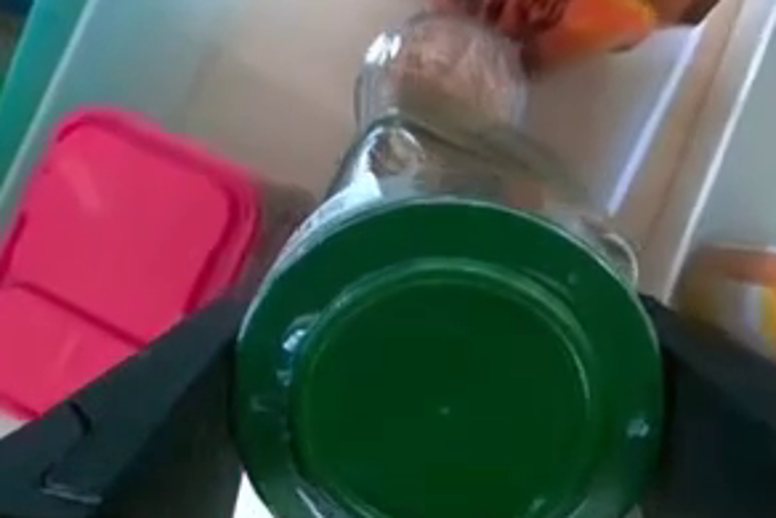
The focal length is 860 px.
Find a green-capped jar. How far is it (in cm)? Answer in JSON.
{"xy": [450, 362], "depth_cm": 8.6}
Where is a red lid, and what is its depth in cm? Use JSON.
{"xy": [131, 237], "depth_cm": 17.1}
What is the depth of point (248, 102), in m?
0.256
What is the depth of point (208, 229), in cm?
17.0
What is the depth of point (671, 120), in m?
0.240
